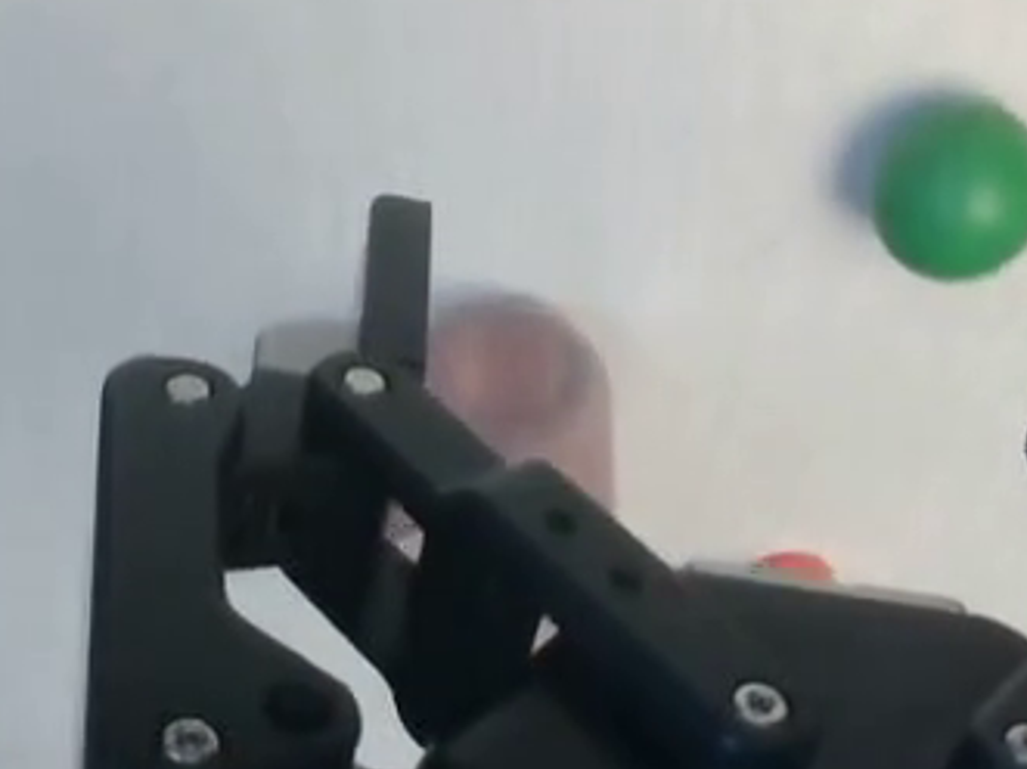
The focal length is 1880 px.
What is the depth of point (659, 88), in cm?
48.4
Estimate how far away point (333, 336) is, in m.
0.549
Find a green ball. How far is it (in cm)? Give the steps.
Position in the image: (960, 184)
Opposite edges: (960, 94), (960, 280)
Size in the image = 280 - 94 = 186 px
Actual size ≈ 4.5 cm
Depth = focal length * actual size / size in the image = 1880 * 4.5 / 186 = 45.5 cm
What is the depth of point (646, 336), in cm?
54.2
